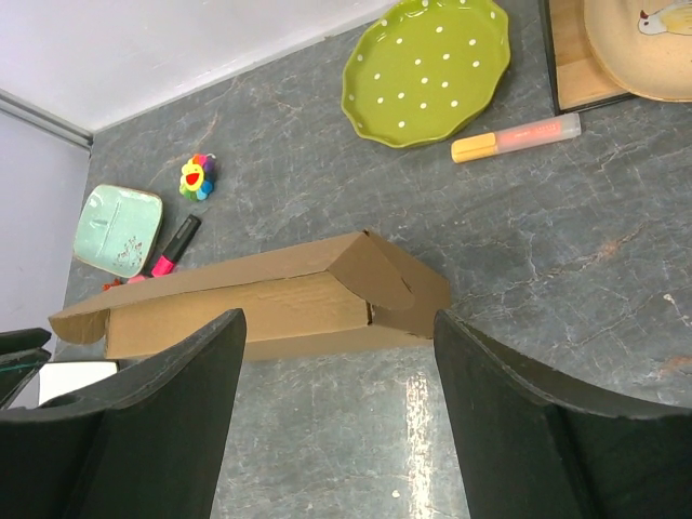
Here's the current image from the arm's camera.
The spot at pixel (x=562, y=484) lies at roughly 64 mm from the camera.
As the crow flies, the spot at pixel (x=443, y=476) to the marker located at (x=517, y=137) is 322 mm.
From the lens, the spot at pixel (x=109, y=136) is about 803 mm away.
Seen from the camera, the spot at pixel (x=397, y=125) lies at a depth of 476 mm.
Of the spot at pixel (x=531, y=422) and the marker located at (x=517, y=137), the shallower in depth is the spot at pixel (x=531, y=422).
